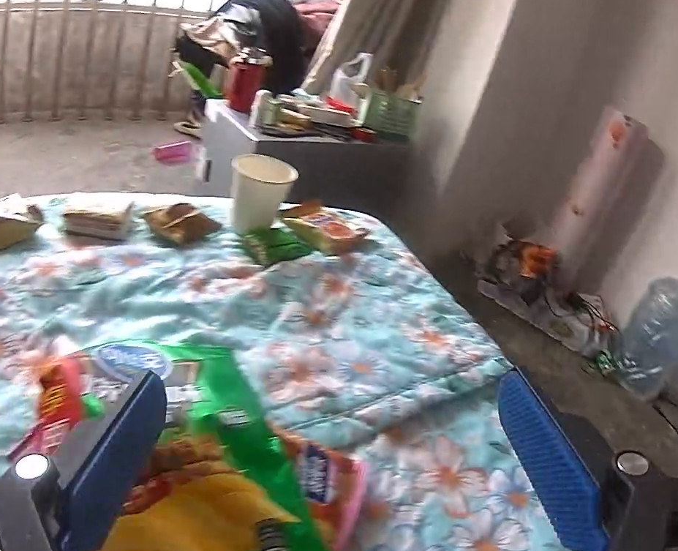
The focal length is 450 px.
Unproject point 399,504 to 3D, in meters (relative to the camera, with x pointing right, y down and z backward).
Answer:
(0.045, 0.172, -0.306)

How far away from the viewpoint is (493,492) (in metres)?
0.329

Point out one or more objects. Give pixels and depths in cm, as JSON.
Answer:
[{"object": "floral bed cover", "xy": [405, 316], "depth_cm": 48.6}, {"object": "green packet", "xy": [273, 243], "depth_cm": 50.8}, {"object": "paper cup", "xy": [261, 191], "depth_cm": 48.9}]

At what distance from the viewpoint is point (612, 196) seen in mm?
1400

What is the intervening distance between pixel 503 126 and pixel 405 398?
135.4cm

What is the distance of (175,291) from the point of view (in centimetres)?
40.6

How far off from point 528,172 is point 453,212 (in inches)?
17.30

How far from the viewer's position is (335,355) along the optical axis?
1.345ft

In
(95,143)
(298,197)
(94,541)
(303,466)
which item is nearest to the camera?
(94,541)

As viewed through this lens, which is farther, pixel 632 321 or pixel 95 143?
pixel 95 143

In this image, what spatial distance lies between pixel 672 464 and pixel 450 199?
3.993 ft

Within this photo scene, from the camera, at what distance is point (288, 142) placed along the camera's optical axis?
1.141 metres

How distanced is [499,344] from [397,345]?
3.438ft

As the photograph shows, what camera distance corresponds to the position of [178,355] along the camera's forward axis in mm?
321

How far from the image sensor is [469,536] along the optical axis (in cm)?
29.1

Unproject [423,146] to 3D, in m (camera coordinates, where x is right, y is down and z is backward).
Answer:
(0.299, -0.451, -1.523)

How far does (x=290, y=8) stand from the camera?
1.548m

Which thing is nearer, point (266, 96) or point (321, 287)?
point (321, 287)
